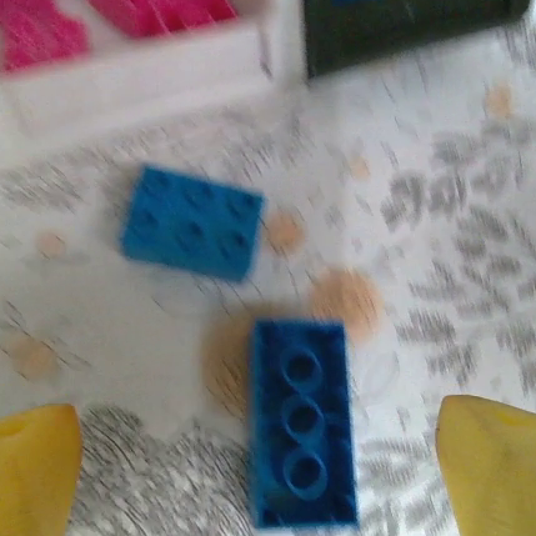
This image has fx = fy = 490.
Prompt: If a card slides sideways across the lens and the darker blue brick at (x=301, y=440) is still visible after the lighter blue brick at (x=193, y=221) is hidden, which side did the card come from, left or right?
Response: left

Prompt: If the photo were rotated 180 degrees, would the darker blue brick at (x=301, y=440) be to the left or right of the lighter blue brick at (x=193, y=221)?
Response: left

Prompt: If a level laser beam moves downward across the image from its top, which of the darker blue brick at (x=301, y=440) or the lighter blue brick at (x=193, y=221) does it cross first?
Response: the lighter blue brick

